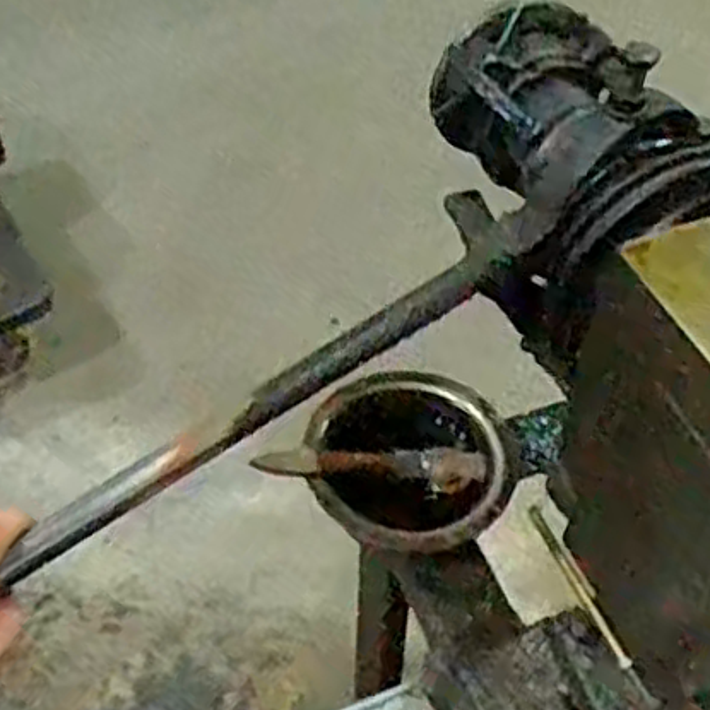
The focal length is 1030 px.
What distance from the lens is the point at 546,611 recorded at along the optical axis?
657 mm

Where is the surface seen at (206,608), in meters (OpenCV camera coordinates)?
(-0.207, 0.353, 1.424)

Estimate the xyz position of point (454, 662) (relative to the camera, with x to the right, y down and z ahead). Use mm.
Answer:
(64, 199, 667)

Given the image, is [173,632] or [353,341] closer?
[353,341]

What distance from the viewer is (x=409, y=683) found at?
2.238 ft

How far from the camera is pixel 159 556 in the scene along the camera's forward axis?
4.715 feet

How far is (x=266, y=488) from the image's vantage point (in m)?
1.438

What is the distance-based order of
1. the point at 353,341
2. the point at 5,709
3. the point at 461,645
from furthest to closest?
1. the point at 5,709
2. the point at 461,645
3. the point at 353,341

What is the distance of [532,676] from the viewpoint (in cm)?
63.2

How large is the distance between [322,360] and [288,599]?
97.3 centimetres

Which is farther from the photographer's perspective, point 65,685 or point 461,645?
point 65,685

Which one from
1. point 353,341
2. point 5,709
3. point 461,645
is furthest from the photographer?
point 5,709

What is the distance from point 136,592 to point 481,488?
885 millimetres

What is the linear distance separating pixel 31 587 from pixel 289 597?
36.0 cm

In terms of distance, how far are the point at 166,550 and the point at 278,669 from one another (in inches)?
8.89

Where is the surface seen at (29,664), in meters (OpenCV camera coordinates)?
(-0.435, 0.415, 1.359)

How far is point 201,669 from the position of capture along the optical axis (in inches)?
55.03

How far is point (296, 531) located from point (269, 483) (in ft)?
0.252

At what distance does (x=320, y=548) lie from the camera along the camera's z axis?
1428mm

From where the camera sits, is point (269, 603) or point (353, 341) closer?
point (353, 341)

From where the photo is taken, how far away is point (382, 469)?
672mm

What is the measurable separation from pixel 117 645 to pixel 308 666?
0.266m

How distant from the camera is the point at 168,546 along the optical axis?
1438 millimetres
